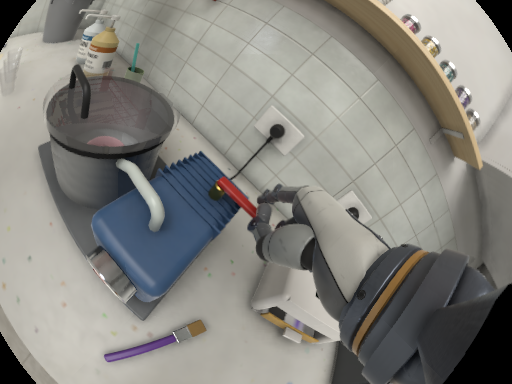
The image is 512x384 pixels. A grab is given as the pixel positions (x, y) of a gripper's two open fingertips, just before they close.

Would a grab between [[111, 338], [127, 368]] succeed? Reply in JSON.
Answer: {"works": false, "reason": "off_balance"}

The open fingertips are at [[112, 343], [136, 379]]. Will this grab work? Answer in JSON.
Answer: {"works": false, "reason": "off_balance"}

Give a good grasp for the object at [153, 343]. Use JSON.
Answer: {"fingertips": [[150, 333], [162, 354]]}

